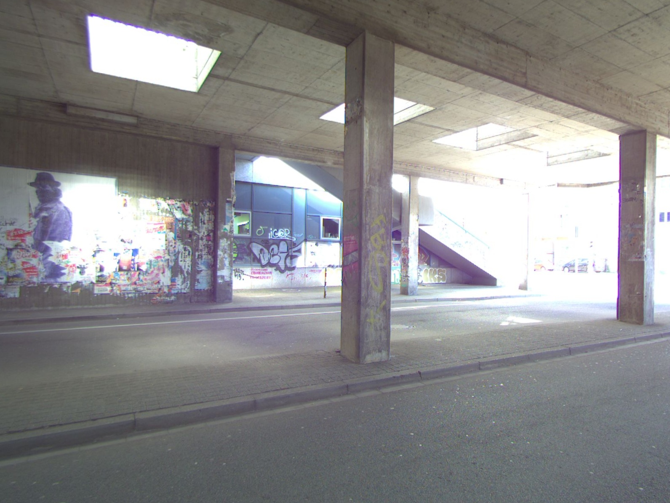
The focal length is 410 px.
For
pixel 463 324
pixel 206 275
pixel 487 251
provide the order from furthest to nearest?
pixel 487 251 → pixel 206 275 → pixel 463 324

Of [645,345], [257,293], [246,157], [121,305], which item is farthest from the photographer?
[246,157]

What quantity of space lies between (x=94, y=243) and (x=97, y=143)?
250 centimetres

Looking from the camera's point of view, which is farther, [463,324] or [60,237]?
[60,237]

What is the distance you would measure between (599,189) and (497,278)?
35449 mm

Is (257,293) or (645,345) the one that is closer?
(645,345)

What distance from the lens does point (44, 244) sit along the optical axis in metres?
10.7

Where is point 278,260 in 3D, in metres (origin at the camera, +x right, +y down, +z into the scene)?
(-2.30, 0.35, 17.21)

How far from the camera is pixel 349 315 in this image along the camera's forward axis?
5.33m

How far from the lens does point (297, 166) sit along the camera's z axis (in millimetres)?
15685

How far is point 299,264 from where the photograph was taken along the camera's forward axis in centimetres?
1765

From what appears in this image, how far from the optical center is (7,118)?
34.0ft

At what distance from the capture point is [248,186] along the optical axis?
16.7 m

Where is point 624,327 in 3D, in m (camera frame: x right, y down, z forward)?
(5.66, 1.42, 7.75)

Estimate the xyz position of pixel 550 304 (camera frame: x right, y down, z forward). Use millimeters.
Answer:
(6669, 1571, 12416)

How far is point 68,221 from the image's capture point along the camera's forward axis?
35.9 ft

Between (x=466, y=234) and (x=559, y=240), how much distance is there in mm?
39390

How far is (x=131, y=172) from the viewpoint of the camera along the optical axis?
1158 cm

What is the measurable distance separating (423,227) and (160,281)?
11104 mm

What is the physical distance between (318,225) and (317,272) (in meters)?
1.93

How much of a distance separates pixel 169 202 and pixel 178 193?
34cm

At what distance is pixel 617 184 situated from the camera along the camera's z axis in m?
9.03

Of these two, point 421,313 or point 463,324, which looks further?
point 421,313
